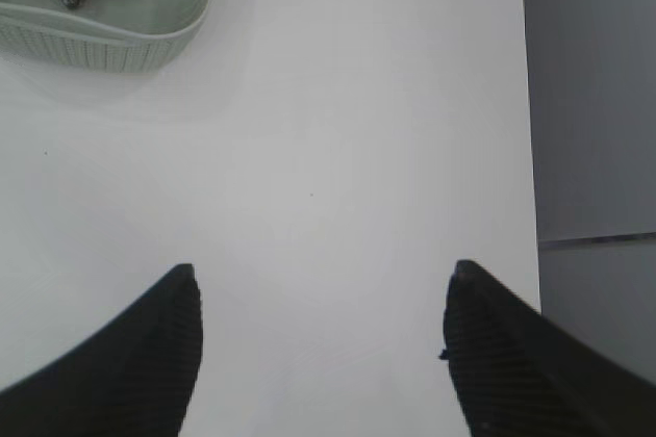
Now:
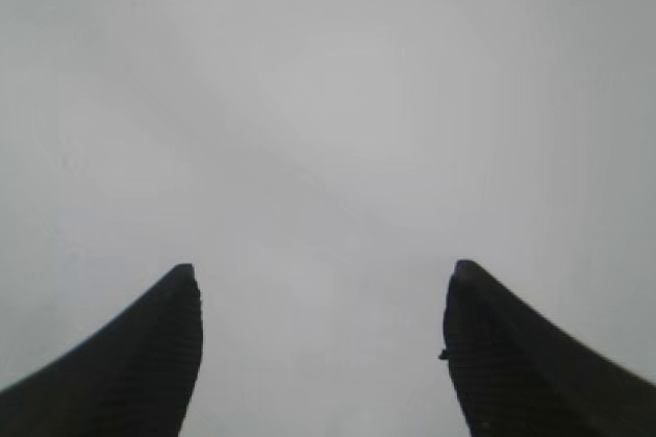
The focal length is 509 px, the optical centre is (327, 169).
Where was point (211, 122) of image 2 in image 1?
[105, 272]
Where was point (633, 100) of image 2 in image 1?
[499, 262]
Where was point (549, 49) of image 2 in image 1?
[427, 215]
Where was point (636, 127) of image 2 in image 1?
hidden
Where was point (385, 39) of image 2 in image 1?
[284, 198]
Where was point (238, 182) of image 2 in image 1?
hidden
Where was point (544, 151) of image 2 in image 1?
[424, 307]
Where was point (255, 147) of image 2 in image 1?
hidden
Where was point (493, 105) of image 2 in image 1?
[379, 263]
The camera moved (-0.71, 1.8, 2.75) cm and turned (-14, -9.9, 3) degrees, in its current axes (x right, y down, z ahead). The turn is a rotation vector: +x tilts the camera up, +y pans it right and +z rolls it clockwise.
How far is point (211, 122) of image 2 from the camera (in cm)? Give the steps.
Match in image 1: (105, 272)
Lens distortion: small
Corrected for the turn = (105, 272) rotated by (14, 9.9, -3) degrees = (209, 152)
Shift in y = 152 − 122 = 30 px
Pixels from centre = 152 − 169 = -17 px
Depth = (focal length × move down − pixels from centre × move ahead) ÷ shift = (509 × 1.8 − (-17) × 2.75) ÷ 30 = (916.2 − (-46.75)) ÷ 30 = 962.95 ÷ 30 = 32.1 cm
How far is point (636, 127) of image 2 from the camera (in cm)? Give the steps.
Match in image 1: hidden, so can't triangulate
Depth by eye ≈ 40.1 cm
